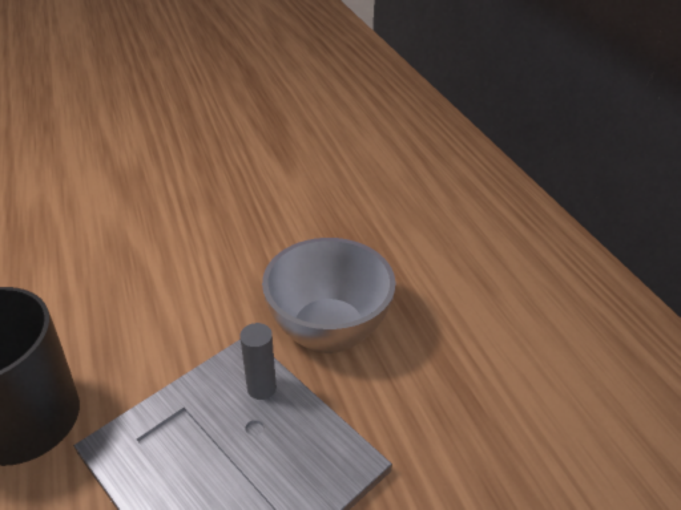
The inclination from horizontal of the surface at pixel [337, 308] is 0 degrees.
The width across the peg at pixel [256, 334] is 0.8 inches.
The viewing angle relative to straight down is 49 degrees.
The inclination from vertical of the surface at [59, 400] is 3 degrees.
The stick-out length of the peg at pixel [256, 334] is 2.1 inches.
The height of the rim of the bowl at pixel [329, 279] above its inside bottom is 1.7 inches.
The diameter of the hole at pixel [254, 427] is 0.4 inches.
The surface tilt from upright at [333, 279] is 29 degrees.
